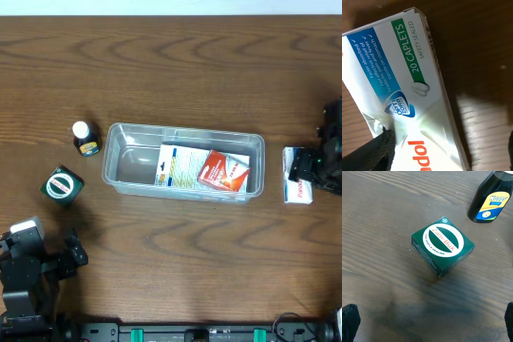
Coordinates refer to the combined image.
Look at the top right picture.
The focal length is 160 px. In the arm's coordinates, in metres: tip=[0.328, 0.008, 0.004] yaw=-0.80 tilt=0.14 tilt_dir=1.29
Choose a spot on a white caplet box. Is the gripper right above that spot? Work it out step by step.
White caplet box: at (395, 82)
Where the gripper would land: (451, 140)
Gap right in the image ≈ -0.032 m
Gap up in the image ≈ 0.038 m
Image right, in the arm's axes = (cos(yaw), sin(yaw)) = (cos(-0.80), sin(-0.80)) = (0.697, -0.717)
Image up, in the arm's axes = (-sin(yaw), cos(yaw)) = (0.717, 0.697)
Move = gap right × image right + gap up × image up = -0.032 × (0.697, -0.717) + 0.038 × (0.717, 0.697) = (0.005, 0.049) m
New position = tip + move = (0.328, 0.008) + (0.005, 0.049) = (0.333, 0.057) m
Length of the move = √(0.005² + 0.049²) = 0.049 m
Lined up (within 0.02 m)? 0.049 ≥ 0.02, so no
